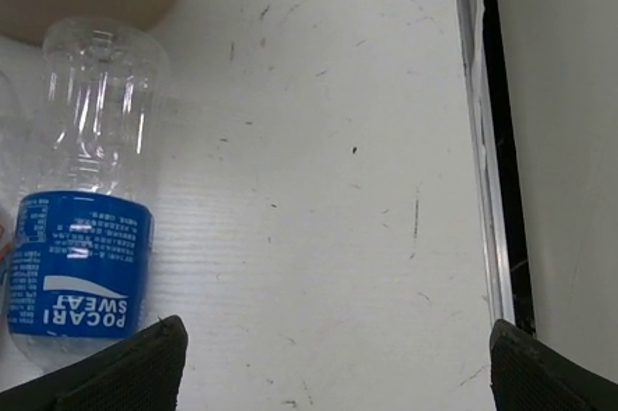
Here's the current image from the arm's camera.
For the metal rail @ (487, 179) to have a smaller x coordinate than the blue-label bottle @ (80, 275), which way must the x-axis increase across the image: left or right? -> Left
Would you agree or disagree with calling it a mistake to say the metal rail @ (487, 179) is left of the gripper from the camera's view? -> Agree
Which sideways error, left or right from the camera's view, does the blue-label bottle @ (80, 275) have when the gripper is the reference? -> Left
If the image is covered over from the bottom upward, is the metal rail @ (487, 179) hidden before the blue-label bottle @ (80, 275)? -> No
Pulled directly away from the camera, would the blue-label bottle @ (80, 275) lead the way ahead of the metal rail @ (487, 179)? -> No
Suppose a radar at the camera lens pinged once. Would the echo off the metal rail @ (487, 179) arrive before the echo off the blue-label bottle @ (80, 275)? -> No
